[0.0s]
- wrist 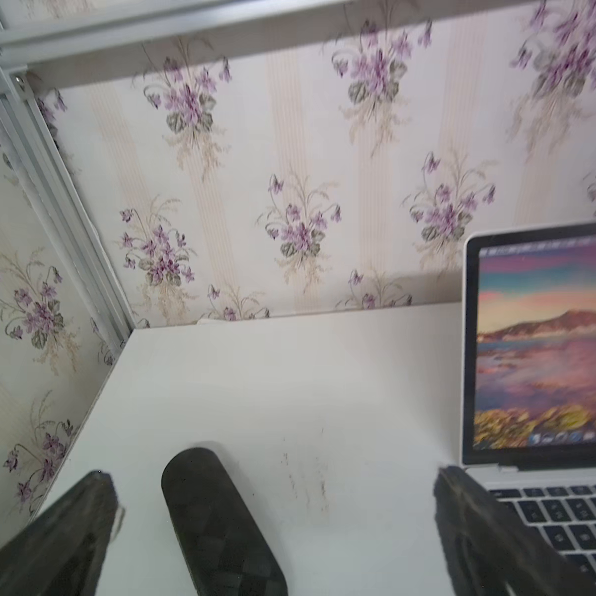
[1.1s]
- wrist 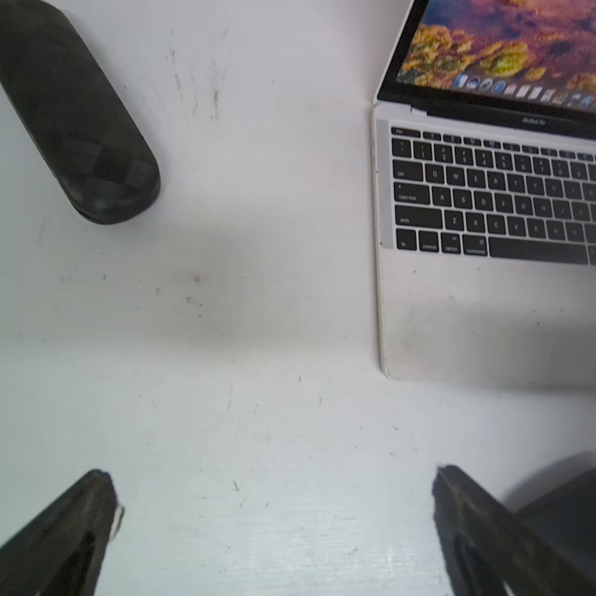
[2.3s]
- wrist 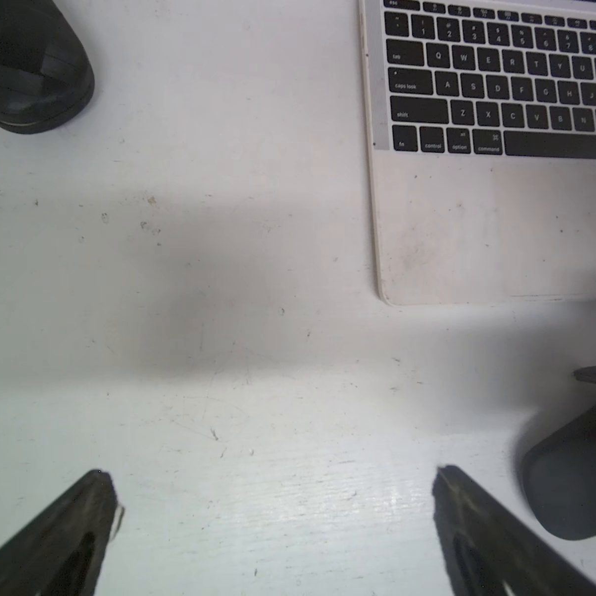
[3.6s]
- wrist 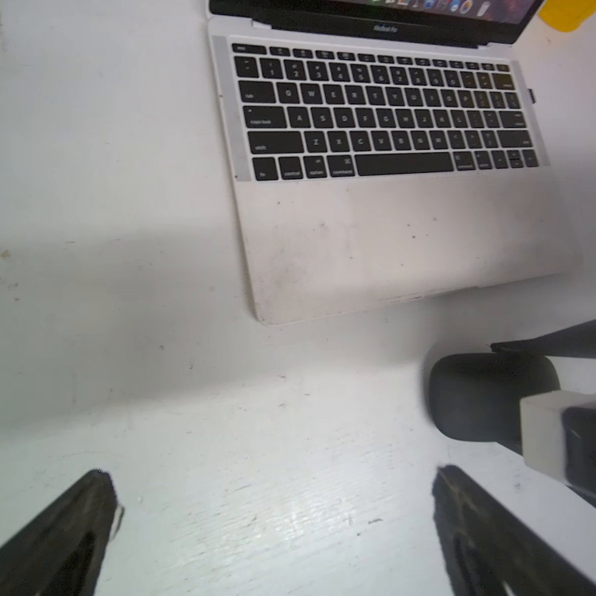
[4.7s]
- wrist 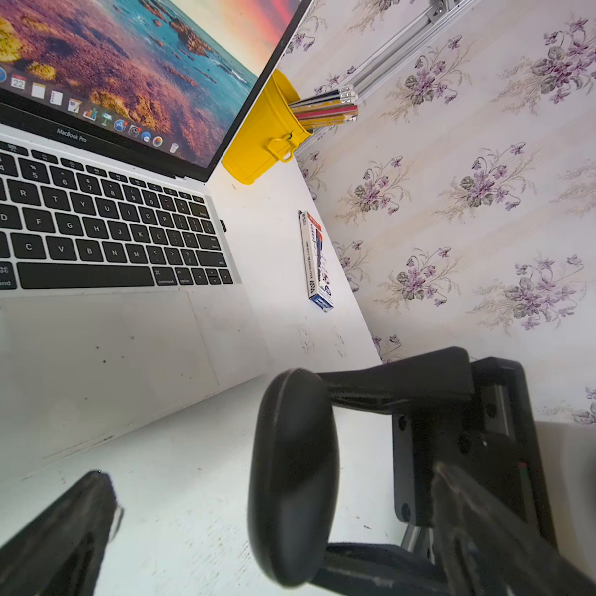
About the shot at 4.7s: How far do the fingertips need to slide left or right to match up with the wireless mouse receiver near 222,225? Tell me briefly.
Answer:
6.2 cm left, approximately.
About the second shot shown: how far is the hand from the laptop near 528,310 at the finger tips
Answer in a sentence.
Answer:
I'd put it at 26.5 cm.
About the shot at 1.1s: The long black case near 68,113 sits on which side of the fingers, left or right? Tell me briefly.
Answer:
Left, that's it.
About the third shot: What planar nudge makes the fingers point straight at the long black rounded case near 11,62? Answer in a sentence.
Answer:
Jog 12.7 cm left and 10.8 cm up.
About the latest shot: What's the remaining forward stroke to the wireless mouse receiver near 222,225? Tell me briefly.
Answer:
Around 32.1 cm forward.
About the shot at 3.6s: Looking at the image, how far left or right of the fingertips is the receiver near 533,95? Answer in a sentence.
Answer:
It comes to 25.2 cm right.
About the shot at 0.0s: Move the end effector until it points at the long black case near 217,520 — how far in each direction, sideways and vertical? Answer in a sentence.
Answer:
Move the gripper 4.9 cm left and 19.9 cm down.
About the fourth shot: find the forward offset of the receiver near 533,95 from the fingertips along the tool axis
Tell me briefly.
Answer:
31.1 cm ahead.
